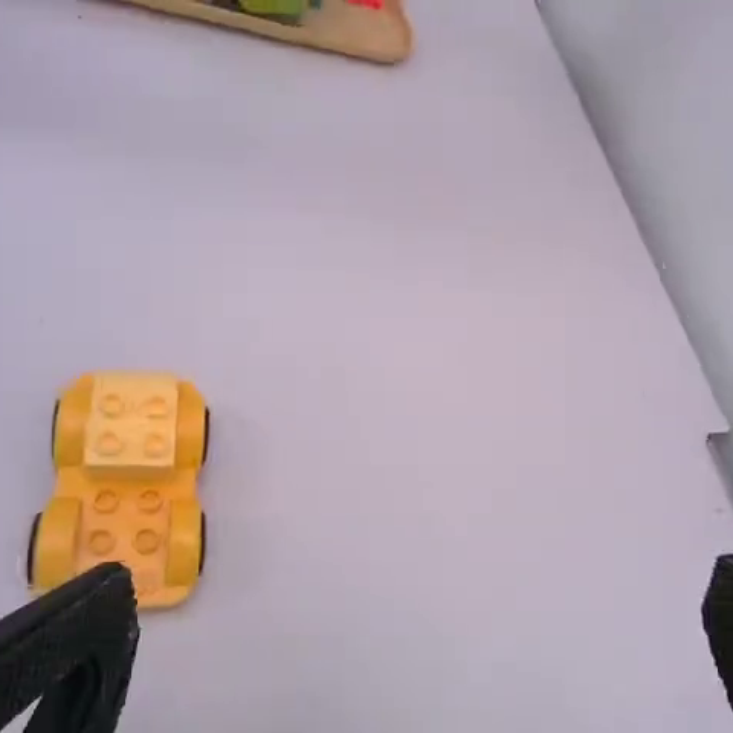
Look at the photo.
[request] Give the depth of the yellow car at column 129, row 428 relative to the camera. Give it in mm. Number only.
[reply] 231
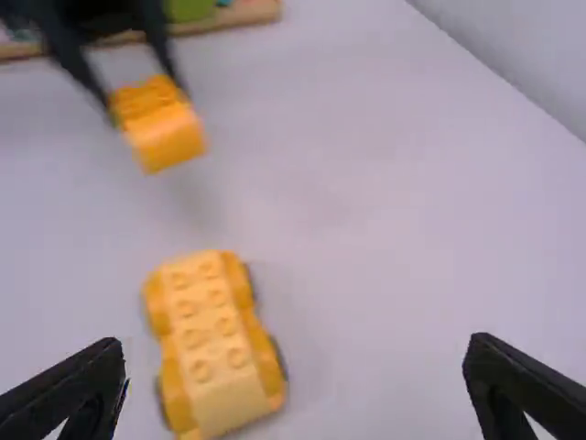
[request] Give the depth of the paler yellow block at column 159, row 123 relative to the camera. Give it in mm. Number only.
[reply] 173
